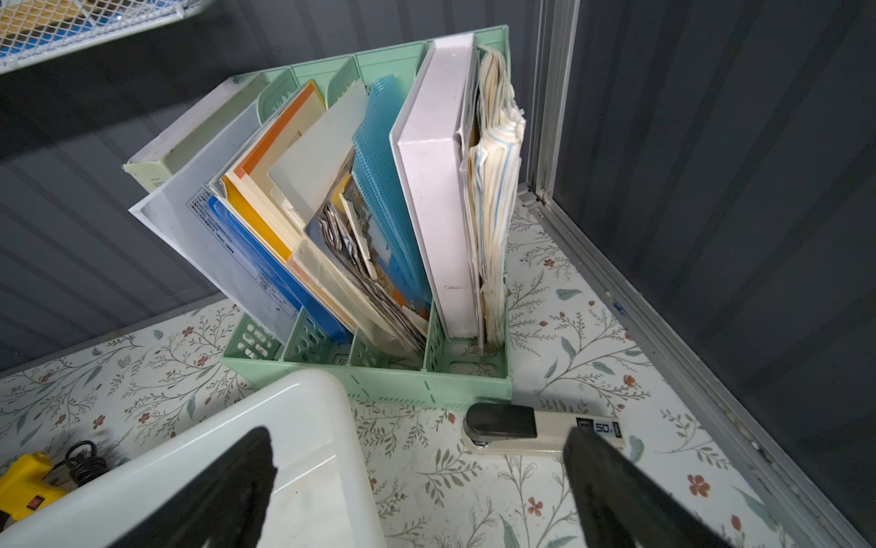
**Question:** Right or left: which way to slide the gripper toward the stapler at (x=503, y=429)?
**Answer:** right

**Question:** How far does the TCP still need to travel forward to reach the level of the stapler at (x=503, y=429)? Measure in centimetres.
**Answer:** 13.6

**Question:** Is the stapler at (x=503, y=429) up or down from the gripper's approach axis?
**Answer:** down

